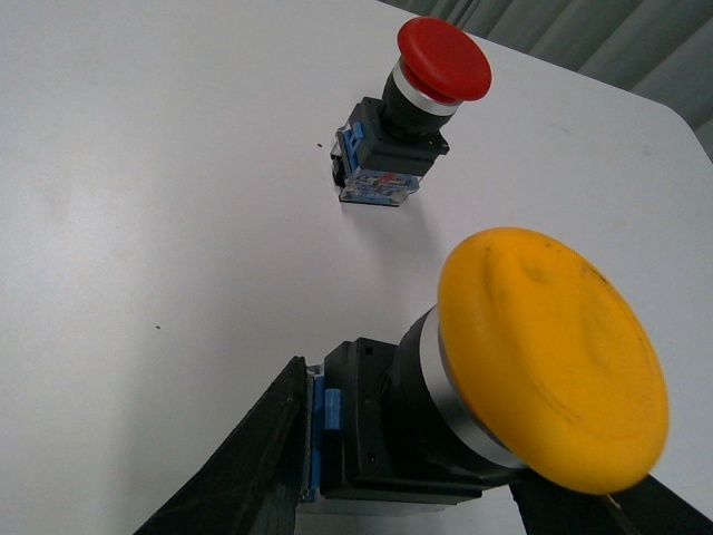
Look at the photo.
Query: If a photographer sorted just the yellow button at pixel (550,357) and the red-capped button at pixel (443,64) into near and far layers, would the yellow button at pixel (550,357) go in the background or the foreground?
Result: The foreground.
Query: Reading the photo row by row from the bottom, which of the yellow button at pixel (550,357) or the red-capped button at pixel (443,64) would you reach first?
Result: The yellow button.
